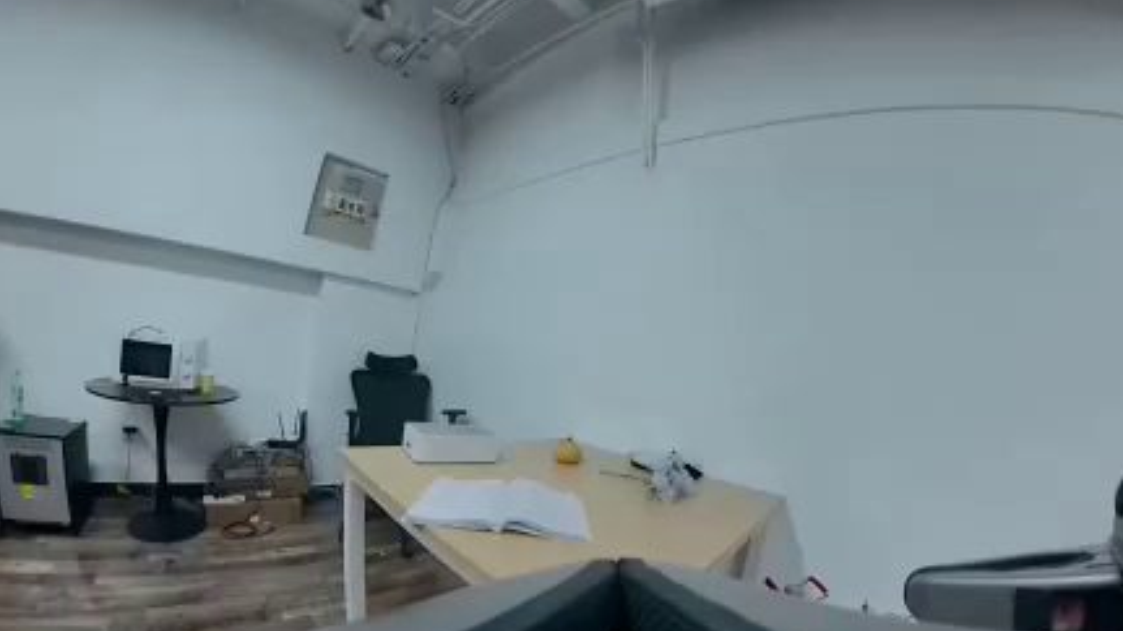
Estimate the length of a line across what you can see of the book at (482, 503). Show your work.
True size: about 36.6 cm
Edge pixels: (420, 497), (586, 515)
Size in pixels = sqrt((586 - 420)^2 + (515 - 497)^2) = 167 px
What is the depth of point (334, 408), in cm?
227.5
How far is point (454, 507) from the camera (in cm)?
74.3
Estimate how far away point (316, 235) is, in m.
2.070
